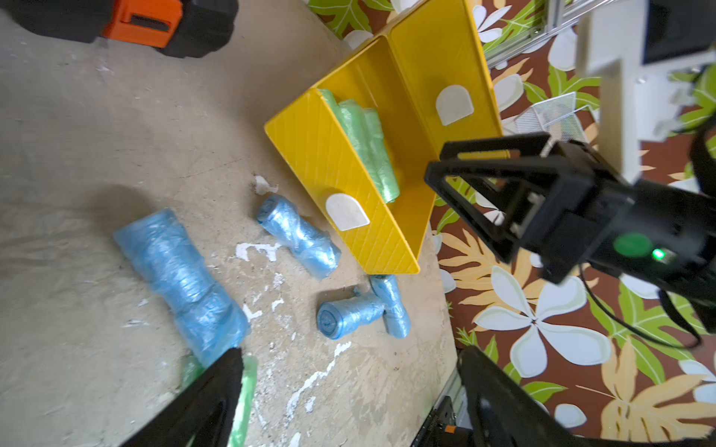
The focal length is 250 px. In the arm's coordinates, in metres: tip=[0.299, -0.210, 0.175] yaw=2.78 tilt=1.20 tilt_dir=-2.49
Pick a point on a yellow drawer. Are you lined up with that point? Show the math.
Yellow drawer: pixel (423, 54)
Where the gripper would land, going straight down: (175, 354)
Gap right in the picture ≈ 0.091 m
Gap up in the picture ≈ 0.263 m
Picture right, in the arm's axes = (cos(yaw), sin(yaw)) = (cos(2.78), sin(2.78)) = (-0.935, 0.354)
Picture up, in the arm's axes = (-sin(yaw), cos(yaw)) = (-0.354, -0.935)
Move = gap right × picture right + gap up × picture up = 0.091 × (-0.935, 0.354) + 0.263 × (-0.354, -0.935) = (-0.178, -0.214) m
Goal = tip + move = (0.299, -0.210) + (-0.178, -0.214) = (0.121, -0.424) m
Length of the move = √((-0.178)² + (-0.214)²) = 0.278 m
Lined up (within 0.02 m)? 0.278 ≥ 0.02, so no
